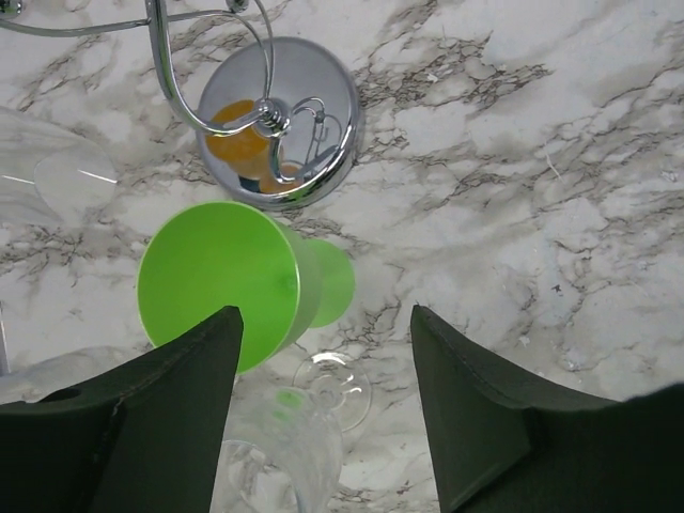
relative depth pixel (84, 186) wrt pixel (252, 66)	5.4 cm
relative depth pixel (466, 293) wrt pixel (167, 36)	12.2 cm
pixel (84, 186) / pixel (416, 197) distance	31.7 cm
